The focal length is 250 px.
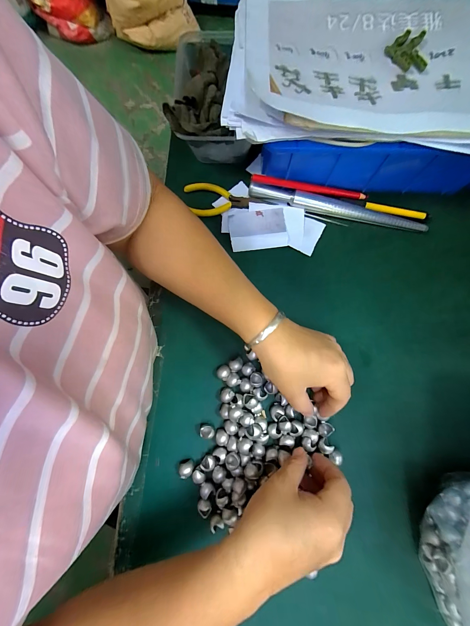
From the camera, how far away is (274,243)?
335mm

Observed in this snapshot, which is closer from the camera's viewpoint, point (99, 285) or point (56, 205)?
point (56, 205)

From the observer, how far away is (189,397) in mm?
306

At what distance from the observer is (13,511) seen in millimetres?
152

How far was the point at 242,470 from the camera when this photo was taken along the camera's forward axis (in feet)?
0.918

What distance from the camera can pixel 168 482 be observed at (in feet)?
0.950

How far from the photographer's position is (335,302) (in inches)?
12.84

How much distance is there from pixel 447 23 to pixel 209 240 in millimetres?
351

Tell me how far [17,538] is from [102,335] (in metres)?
0.127

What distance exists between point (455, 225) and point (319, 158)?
228 millimetres

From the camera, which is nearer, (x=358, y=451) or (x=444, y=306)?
(x=358, y=451)

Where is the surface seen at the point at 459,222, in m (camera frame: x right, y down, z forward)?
(0.316, -0.127, 0.355)

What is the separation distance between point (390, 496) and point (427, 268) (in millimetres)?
293

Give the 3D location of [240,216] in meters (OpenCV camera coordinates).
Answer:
(0.007, -0.131, 0.340)

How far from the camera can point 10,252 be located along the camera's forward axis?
0.128 meters

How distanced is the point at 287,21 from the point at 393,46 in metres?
0.116

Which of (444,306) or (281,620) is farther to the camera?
(444,306)

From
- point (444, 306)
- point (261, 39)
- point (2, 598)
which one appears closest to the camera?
point (2, 598)

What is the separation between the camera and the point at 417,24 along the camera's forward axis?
0.268m

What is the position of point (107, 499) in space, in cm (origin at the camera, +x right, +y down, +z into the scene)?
(-10.0, 14.7, 19.8)

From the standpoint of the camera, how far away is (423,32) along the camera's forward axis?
0.869 feet

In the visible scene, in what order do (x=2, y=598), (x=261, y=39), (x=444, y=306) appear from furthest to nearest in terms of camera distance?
(x=444, y=306)
(x=261, y=39)
(x=2, y=598)

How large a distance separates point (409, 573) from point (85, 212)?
0.476 metres
